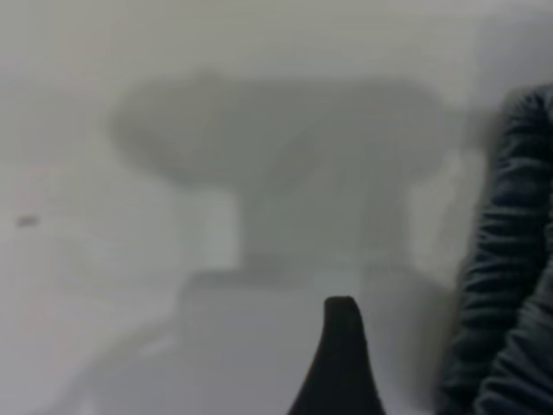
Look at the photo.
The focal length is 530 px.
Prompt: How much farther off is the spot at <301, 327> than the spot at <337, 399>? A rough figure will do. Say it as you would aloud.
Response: Sixteen centimetres

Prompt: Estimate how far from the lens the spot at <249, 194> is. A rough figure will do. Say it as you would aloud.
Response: Twenty-four centimetres

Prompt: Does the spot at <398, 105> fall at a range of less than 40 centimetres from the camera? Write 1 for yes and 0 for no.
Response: 1

